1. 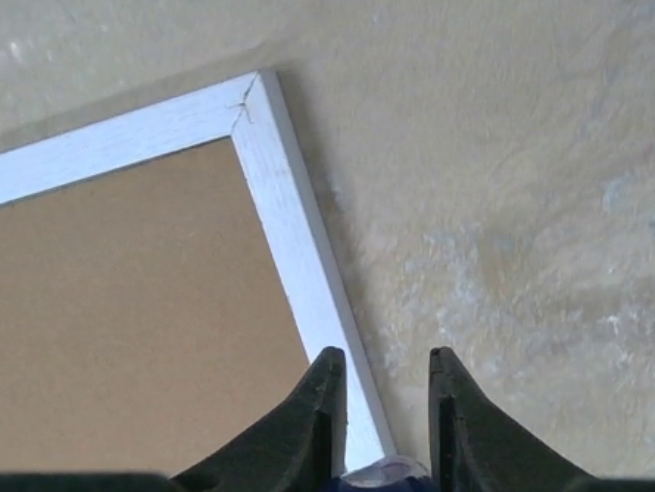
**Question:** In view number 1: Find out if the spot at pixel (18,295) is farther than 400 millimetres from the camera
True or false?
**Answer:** false

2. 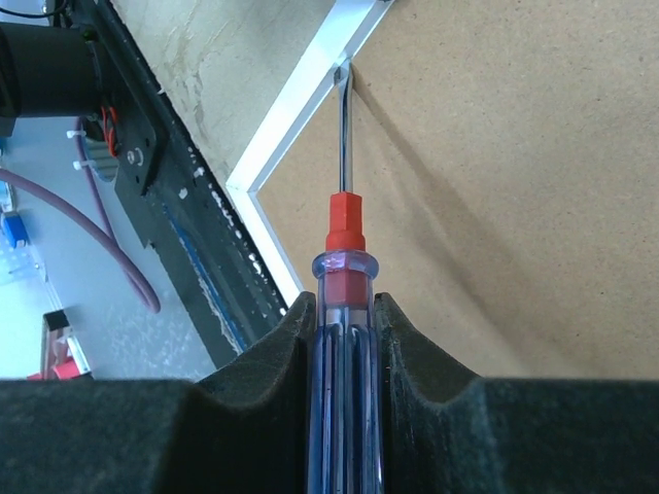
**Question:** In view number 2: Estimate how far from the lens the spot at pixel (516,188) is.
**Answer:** roughly 137 millimetres

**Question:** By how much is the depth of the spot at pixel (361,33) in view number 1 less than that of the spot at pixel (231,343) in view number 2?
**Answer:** 115 millimetres

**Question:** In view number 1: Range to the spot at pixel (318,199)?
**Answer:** roughly 212 millimetres

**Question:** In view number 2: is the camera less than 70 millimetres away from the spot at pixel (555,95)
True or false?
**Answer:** false

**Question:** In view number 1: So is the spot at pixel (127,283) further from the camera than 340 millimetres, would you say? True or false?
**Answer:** false

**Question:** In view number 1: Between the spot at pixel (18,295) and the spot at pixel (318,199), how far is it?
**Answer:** roughly 117 millimetres

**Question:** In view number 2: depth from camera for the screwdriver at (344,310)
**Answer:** roughly 129 millimetres

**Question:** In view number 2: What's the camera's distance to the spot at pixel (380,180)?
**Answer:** roughly 176 millimetres

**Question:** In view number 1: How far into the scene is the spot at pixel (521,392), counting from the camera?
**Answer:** roughly 211 millimetres

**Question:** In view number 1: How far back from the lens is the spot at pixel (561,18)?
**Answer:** roughly 180 millimetres

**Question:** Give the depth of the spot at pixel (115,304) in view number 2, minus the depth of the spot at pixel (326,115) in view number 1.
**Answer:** 282 millimetres

